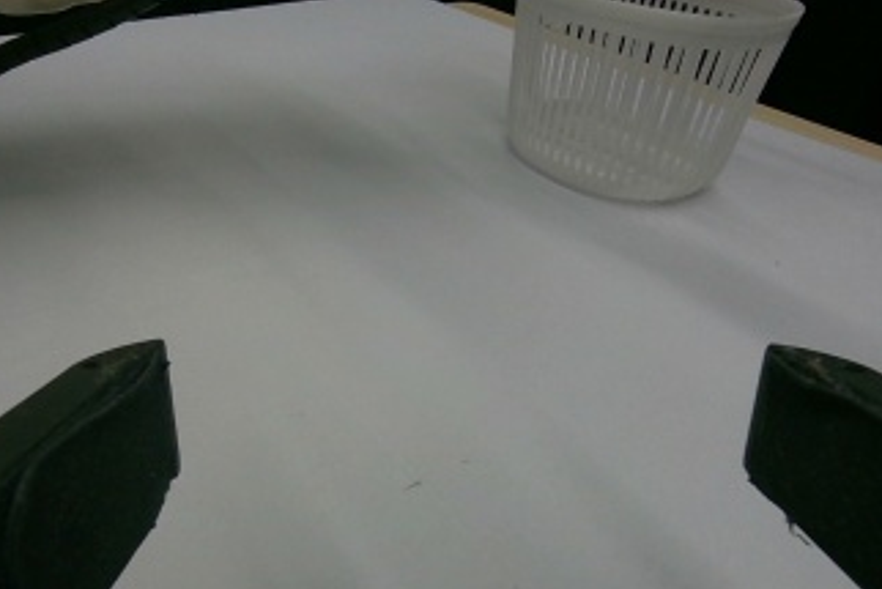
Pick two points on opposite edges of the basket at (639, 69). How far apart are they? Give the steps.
Physical size ≈ 12.4 cm
Opposite edges: (510, 98), (757, 98)
Size in the image = 757 - 510 = 247 px
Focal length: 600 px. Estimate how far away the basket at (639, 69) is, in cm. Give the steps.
Depth = focal length × physical size / size in the image = 600 × 12.4 / 247 = 30.1 cm
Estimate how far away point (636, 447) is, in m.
0.197
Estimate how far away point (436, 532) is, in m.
0.171
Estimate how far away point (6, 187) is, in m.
0.311
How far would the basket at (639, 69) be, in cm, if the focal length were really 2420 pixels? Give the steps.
Depth = focal length × physical size / size in the image = 2420 × 12.4 / 247 = 121.5 cm
